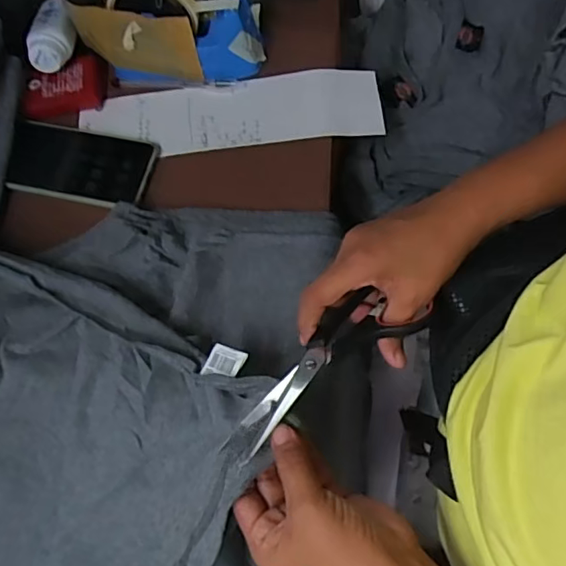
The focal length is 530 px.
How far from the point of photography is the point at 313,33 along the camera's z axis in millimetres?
579

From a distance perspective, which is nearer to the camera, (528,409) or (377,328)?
(528,409)

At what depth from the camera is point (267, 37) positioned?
0.560 m

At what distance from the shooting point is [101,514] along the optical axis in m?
0.385

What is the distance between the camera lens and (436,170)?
578 millimetres

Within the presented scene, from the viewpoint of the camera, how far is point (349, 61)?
2.128ft

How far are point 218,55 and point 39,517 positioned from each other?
17.55 inches

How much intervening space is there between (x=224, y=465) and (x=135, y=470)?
0.094 m

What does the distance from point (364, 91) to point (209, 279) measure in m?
0.258

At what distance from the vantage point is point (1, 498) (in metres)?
0.413

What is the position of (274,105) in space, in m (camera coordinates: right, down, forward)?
(-0.009, -0.184, 0.547)

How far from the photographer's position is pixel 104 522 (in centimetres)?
38.5

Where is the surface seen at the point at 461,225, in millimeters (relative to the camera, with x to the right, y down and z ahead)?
(116, -38, 344)

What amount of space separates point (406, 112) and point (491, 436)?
0.441 meters

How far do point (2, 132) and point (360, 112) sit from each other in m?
0.361

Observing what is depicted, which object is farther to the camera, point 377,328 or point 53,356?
point 53,356

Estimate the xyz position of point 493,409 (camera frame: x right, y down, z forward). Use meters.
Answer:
(0.107, 0.064, 0.268)

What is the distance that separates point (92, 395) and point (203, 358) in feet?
0.312

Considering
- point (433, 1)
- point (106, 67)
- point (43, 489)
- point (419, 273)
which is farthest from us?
point (433, 1)

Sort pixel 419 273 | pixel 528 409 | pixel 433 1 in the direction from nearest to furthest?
pixel 528 409 < pixel 419 273 < pixel 433 1

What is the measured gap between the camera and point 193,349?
0.415 meters

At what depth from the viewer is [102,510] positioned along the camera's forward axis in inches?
15.20

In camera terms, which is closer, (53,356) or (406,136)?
(53,356)
